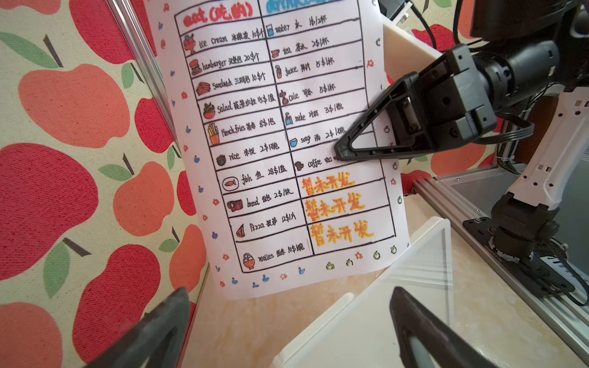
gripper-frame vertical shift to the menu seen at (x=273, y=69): up: 8.8 cm
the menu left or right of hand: left
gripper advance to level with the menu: 13.0 cm
